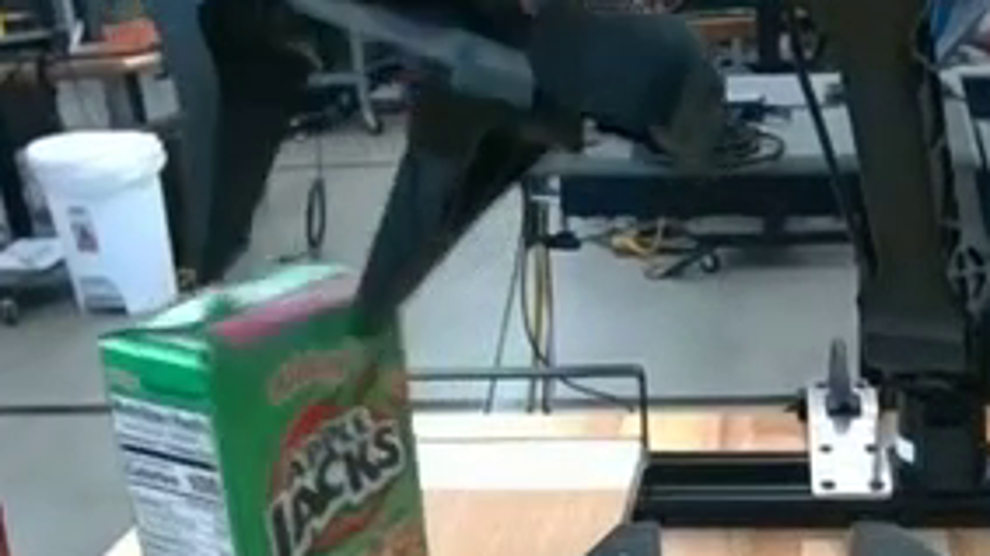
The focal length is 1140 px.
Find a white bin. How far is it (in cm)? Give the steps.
Pixel: (96, 169)
Edges: (92, 134), (110, 308)
Size in the image = √((110 − 92)² + (308 − 134)²) = 175 px
Physical size ≈ 59.4 cm
Distance from the camera = focal length × physical size ÷ size in the image = 1140 × 59.4 ÷ 175 = 386.9 cm
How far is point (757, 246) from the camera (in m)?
4.314
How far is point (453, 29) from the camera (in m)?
0.279
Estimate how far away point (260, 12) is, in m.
0.303
